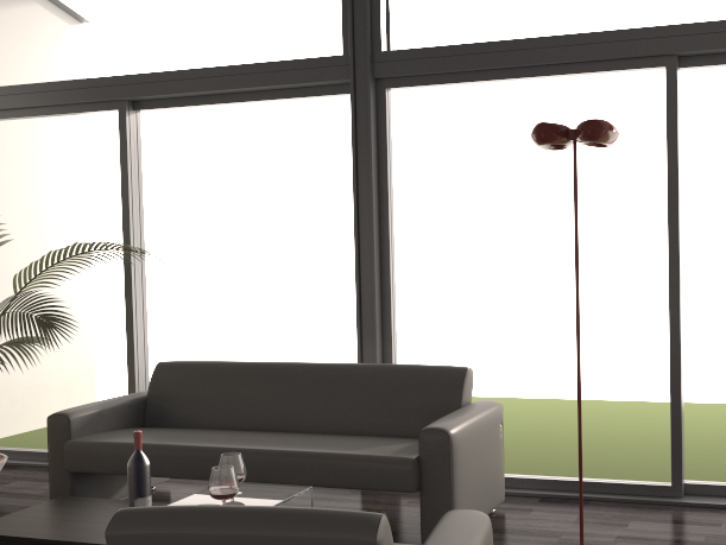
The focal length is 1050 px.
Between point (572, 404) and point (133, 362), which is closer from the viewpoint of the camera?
point (133, 362)

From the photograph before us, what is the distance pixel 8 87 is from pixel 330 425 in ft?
10.2

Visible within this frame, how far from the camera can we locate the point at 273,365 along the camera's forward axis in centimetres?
554

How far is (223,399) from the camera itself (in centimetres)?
555

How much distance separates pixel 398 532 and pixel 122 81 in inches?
126

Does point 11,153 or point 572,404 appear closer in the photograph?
point 11,153

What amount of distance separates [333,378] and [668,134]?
6.79 feet

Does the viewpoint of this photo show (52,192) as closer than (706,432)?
No

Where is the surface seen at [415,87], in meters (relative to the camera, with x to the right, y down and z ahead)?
(0.28, -1.00, 5.68)

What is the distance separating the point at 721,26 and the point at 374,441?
2.57 metres

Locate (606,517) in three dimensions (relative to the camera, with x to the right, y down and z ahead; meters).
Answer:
(1.16, 1.16, 4.92)

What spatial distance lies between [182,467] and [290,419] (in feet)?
2.28

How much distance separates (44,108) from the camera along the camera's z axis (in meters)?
6.62

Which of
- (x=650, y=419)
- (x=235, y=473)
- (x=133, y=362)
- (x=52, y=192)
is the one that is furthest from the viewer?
(x=52, y=192)

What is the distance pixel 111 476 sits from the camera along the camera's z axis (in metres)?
5.47

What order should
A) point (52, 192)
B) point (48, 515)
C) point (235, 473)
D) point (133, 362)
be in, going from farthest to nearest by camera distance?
point (52, 192)
point (133, 362)
point (48, 515)
point (235, 473)

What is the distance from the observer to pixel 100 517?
4288 millimetres

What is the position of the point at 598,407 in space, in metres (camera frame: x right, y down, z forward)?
(1.86, 1.07, 8.21)

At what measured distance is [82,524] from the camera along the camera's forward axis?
4.19 meters

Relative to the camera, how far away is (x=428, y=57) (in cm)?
557

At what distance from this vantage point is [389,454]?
452 centimetres

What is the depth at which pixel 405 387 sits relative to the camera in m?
5.17

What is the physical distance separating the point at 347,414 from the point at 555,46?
213 centimetres
